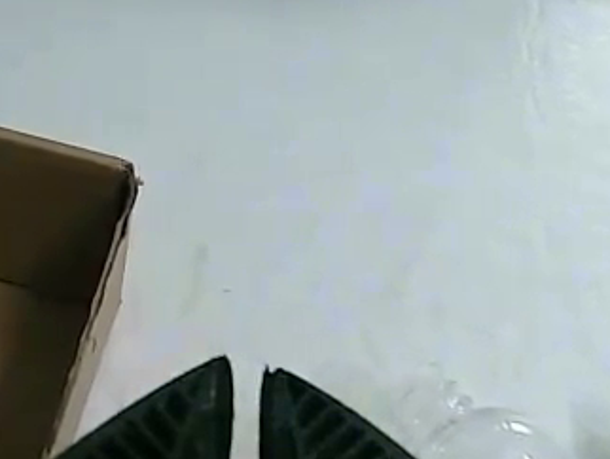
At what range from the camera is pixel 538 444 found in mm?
247

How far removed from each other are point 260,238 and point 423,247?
5.8 cm

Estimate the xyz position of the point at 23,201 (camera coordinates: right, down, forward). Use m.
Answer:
(-0.069, -0.007, 0.211)

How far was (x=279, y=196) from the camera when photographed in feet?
0.98

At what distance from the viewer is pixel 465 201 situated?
1.042 ft

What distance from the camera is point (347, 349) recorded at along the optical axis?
0.838 ft

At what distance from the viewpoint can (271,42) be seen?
363 mm

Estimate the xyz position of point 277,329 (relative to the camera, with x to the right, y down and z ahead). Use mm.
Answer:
(-8, 30, 254)

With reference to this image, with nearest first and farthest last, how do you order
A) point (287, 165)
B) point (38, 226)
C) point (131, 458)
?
point (131, 458) → point (38, 226) → point (287, 165)

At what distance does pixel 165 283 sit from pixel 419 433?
0.286 ft

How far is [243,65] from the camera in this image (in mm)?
347

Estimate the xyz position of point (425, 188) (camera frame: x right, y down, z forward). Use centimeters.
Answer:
(4.4, -1.5, 31.8)

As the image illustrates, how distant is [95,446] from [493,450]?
0.16 m

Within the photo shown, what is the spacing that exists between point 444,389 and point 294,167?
0.10 metres

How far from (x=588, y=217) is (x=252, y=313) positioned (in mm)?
145

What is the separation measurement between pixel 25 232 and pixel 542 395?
15.9 cm

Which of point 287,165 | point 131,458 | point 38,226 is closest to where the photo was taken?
point 131,458

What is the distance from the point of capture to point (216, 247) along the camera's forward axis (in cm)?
27.3

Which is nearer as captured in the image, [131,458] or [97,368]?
[131,458]

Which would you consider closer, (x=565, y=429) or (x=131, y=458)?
(x=131, y=458)

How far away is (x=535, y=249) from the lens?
0.31 m

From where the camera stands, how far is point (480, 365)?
26.3cm
